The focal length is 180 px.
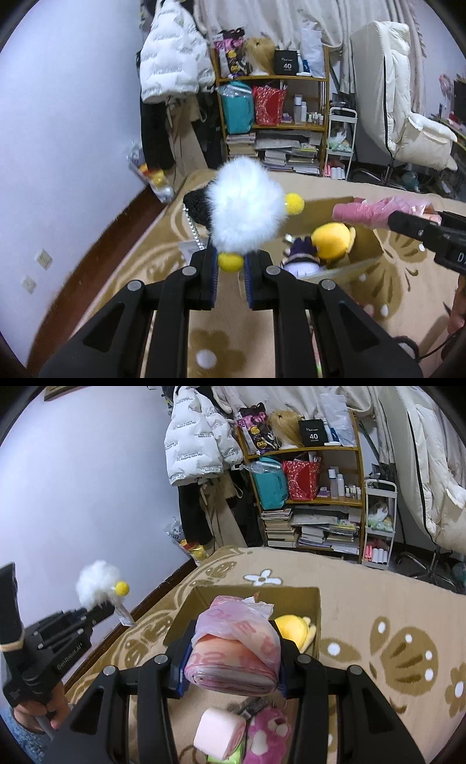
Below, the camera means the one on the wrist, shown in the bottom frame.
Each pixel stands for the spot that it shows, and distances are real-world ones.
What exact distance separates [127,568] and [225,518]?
77.3 centimetres

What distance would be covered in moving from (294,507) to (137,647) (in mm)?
1145

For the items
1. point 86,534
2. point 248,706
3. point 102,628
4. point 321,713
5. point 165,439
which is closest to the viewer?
point 321,713

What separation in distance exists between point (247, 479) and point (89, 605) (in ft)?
4.185

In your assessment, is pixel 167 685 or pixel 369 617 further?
pixel 369 617

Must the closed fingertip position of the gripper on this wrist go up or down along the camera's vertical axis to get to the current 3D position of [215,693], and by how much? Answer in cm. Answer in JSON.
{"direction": "down", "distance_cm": 18.5}

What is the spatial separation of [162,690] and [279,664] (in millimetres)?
57

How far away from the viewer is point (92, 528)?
0.861 m

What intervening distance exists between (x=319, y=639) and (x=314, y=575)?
0.935 feet

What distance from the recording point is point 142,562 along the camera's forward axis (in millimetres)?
1190

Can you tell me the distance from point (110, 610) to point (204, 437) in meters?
0.948

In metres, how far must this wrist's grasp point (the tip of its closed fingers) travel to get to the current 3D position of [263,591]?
0.194

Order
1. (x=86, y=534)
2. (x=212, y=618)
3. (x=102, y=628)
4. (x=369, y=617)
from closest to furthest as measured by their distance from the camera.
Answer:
(x=212, y=618)
(x=369, y=617)
(x=86, y=534)
(x=102, y=628)

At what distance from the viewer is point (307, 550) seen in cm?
114.9

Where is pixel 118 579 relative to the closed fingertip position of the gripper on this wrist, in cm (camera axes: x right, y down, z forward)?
(-12.6, -3.6, 3.9)

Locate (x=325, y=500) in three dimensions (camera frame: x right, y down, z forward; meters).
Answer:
(0.549, -0.461, 0.882)

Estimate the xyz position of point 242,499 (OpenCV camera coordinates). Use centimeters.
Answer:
(7.0, -56.9, 119.2)

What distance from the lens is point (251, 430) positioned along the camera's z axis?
2.476 ft

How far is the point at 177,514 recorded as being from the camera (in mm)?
1298

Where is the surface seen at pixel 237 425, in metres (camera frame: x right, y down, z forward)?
(0.026, -0.925, 0.788)

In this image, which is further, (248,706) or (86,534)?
(86,534)

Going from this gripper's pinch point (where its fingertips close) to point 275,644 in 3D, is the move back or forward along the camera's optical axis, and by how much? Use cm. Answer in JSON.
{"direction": "back", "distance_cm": 4.3}

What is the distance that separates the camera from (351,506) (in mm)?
844

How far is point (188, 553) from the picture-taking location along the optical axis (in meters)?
1.340

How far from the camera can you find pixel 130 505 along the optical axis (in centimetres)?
102.0

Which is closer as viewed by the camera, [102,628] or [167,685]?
[167,685]

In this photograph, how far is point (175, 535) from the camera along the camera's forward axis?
4.002 feet
